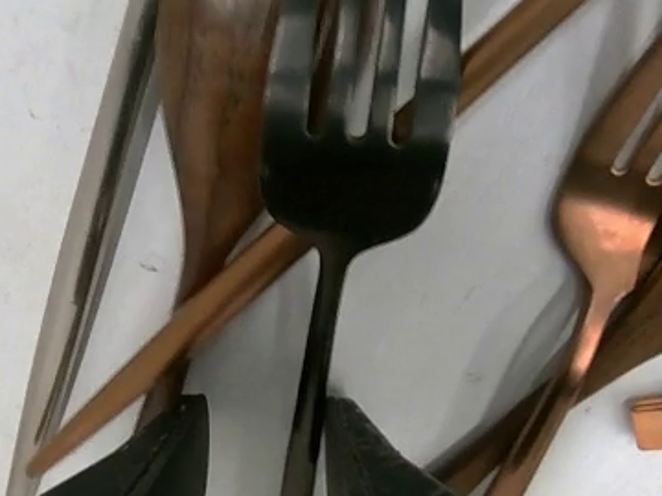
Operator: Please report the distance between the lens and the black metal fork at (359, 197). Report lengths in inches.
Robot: 4.6 inches.
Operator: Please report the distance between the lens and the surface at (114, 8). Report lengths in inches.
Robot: 4.8 inches.
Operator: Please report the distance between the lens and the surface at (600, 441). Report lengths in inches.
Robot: 5.6 inches.
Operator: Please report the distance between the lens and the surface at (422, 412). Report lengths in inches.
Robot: 5.7 inches.
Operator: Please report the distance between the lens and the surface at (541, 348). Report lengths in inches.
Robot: 5.4 inches.
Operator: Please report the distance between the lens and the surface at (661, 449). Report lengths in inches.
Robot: 5.5 inches.
